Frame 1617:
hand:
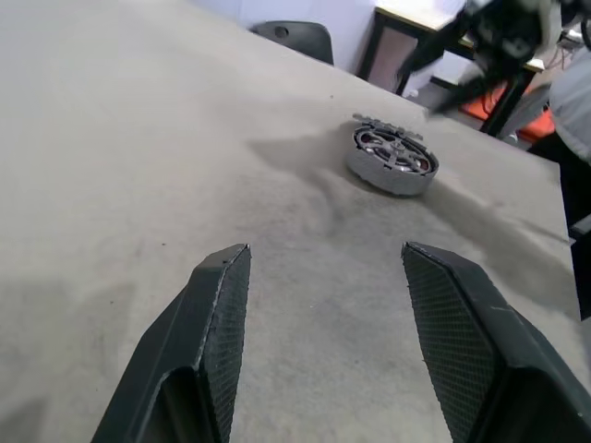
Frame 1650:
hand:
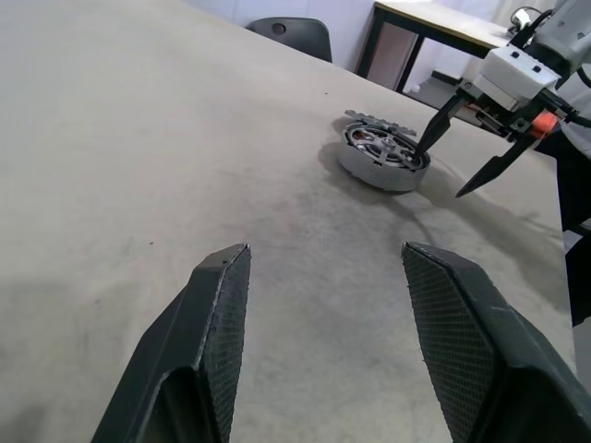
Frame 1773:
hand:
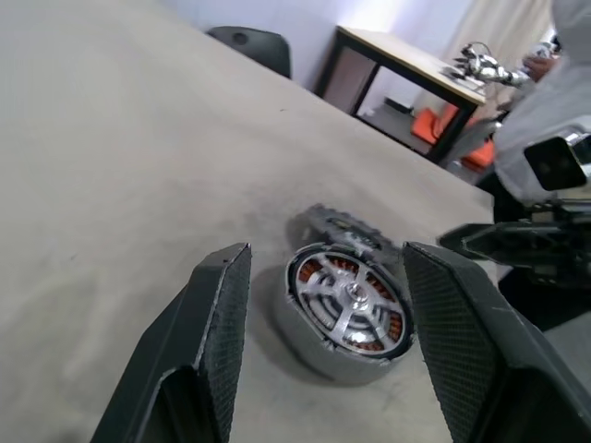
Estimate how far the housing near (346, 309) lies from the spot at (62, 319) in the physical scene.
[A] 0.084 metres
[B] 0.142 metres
B
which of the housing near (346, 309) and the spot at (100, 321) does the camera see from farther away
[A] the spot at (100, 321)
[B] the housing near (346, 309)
B
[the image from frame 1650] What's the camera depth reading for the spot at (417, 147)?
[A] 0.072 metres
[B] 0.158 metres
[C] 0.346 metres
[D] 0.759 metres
C
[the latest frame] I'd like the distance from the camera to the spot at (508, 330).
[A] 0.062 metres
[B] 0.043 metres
A
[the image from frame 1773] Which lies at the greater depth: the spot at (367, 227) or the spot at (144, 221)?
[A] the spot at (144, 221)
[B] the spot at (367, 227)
B
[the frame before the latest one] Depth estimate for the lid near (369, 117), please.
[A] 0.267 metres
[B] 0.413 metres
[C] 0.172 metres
B
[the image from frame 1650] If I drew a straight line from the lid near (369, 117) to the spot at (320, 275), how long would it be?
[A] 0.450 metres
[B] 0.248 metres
B
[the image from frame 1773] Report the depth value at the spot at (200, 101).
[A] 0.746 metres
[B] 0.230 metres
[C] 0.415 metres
C
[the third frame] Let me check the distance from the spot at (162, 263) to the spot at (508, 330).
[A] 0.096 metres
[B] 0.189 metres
B
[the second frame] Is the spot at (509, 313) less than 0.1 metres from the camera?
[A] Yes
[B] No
A
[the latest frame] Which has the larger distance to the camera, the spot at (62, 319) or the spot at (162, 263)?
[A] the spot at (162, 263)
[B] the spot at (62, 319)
A
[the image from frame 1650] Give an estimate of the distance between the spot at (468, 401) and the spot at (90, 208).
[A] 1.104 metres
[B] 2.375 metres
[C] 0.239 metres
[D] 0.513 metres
C
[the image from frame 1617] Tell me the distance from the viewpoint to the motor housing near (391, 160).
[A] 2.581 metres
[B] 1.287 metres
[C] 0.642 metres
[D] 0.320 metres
D
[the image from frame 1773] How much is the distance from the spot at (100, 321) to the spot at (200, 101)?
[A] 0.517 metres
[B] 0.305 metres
B
